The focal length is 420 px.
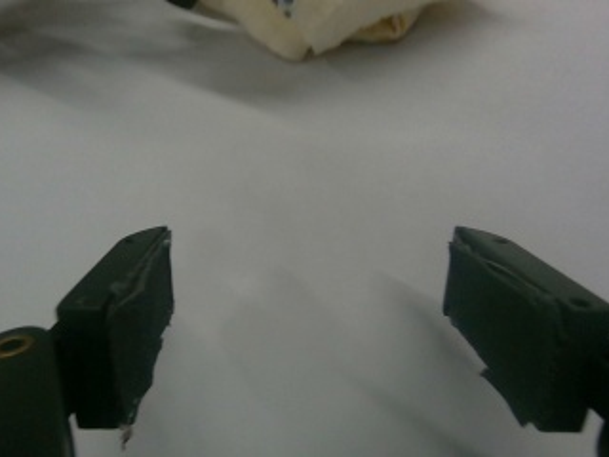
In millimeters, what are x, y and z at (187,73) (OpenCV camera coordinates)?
(-56, -75, 195)

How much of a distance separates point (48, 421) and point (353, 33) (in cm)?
19.6

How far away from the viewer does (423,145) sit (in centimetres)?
16.1

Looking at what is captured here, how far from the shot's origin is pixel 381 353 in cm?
11.9

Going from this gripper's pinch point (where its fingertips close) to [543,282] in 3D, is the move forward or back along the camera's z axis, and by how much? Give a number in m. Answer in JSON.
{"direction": "back", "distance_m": 0.044}

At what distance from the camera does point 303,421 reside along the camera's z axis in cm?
10.9

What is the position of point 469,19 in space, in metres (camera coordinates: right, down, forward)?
(0.079, -0.100, 0.204)

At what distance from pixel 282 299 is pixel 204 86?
11.3cm

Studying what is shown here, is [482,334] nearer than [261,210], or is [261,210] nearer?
[482,334]

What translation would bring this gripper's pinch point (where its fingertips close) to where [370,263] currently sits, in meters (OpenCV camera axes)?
(0.021, 0.005, 0.022)

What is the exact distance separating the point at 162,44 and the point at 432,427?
0.208m

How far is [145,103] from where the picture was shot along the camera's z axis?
0.184 metres

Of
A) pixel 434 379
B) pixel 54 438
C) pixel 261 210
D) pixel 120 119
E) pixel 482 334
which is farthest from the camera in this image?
pixel 120 119

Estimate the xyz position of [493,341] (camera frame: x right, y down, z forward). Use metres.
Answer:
(0.035, 0.021, 0.079)

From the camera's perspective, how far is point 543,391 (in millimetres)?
66

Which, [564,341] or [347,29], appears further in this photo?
[347,29]

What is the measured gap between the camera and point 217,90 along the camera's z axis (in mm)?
186

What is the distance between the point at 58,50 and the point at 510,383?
0.252 metres

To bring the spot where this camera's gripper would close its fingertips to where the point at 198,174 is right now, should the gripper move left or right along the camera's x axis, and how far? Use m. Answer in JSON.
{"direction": "left", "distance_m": 0.042}

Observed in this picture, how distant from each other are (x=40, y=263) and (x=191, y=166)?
0.213ft

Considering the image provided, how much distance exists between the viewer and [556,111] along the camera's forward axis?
0.167 m

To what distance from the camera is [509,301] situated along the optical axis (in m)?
0.073

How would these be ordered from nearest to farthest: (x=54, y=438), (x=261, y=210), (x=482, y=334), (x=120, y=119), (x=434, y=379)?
(x=54, y=438), (x=482, y=334), (x=434, y=379), (x=261, y=210), (x=120, y=119)

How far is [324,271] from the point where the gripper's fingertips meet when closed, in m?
0.023

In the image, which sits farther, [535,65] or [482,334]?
[535,65]

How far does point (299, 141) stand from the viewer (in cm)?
16.6

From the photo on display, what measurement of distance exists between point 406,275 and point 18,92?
20.3 cm
